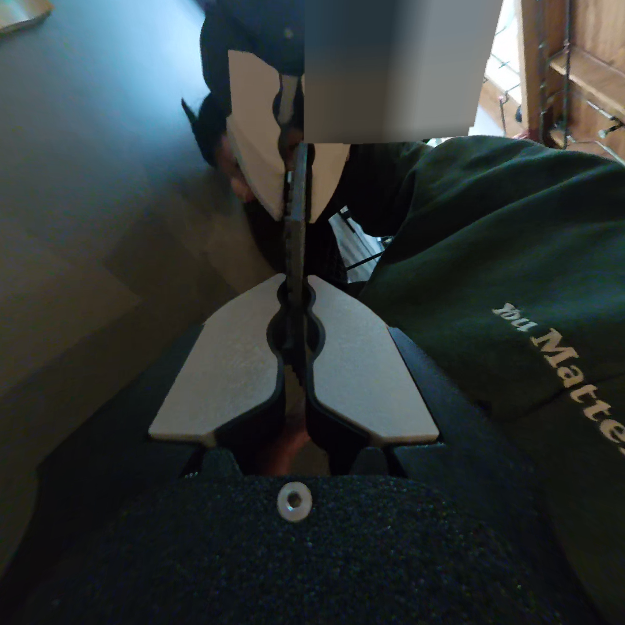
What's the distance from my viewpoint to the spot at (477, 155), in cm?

About 34.7 cm.

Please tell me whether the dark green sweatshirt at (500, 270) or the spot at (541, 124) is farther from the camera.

The spot at (541, 124), it's more distant.

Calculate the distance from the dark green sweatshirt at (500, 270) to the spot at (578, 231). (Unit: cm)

Around 7.1 cm, point to point.

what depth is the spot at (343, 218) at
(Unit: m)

I'd say 3.012 m.

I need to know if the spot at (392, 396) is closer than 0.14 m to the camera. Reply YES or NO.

YES

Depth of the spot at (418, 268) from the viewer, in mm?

The spot at (418, 268) sits about 310 mm away.

